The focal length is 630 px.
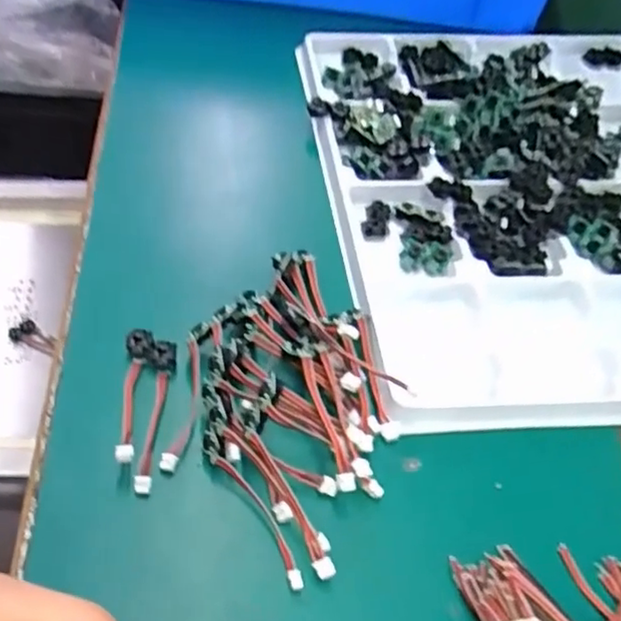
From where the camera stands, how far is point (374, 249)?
44.0cm

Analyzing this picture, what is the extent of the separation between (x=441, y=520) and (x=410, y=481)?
0.025 meters

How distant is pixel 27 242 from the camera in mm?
783

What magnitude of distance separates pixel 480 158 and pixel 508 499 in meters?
0.250

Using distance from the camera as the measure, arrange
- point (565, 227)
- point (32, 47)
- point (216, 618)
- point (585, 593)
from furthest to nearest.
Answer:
point (32, 47), point (565, 227), point (585, 593), point (216, 618)

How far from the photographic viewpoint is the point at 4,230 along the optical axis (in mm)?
799

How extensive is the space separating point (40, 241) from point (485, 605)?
0.697m

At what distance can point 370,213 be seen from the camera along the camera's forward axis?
45.1 cm

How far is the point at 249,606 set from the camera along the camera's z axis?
0.864ft

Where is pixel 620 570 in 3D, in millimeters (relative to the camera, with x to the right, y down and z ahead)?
(147, 127, 301)

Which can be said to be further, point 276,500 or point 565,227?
point 565,227

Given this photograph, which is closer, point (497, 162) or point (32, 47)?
point (497, 162)

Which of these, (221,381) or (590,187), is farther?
(590,187)

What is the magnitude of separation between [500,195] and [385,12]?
0.260 m

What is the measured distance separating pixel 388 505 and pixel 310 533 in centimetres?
4.8

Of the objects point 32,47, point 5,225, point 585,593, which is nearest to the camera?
point 585,593

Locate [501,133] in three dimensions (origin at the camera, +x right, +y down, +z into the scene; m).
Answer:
(0.128, -0.112, 0.505)

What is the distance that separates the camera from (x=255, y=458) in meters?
0.296

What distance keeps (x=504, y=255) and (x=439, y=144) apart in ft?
0.346

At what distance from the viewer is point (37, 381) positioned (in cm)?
65.1

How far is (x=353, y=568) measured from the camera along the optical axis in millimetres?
283

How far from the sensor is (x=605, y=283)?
42.9 centimetres

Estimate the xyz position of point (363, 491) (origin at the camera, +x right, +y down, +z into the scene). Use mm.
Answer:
(26, 92, 309)
